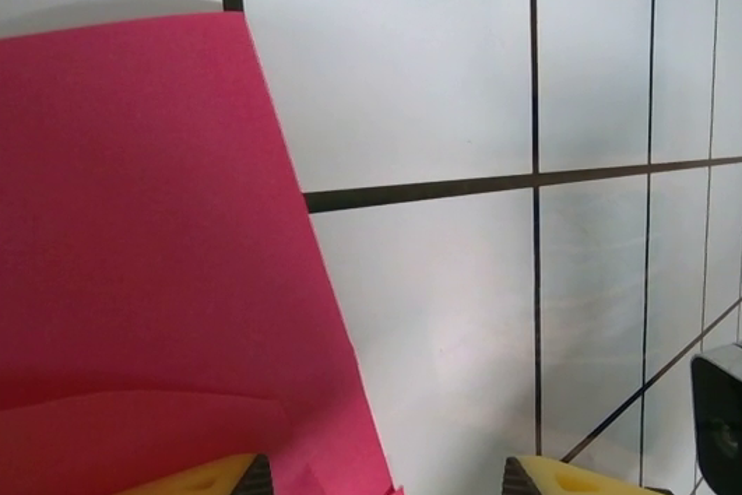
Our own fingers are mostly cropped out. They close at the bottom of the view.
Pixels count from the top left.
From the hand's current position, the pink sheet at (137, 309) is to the left.
